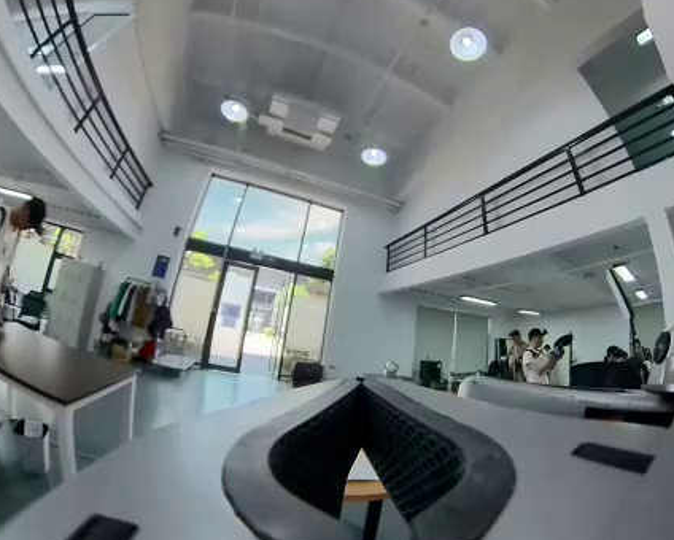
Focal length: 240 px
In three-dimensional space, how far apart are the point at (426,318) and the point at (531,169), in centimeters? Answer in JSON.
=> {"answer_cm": 425.4}
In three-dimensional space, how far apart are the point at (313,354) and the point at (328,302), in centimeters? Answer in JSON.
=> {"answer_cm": 115.7}
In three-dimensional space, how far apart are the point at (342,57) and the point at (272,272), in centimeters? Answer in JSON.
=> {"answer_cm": 424.8}
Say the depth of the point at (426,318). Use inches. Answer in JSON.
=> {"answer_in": 227.7}
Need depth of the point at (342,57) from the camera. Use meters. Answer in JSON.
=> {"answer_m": 3.220}
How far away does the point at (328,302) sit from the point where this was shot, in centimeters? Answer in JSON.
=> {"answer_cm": 522.7}
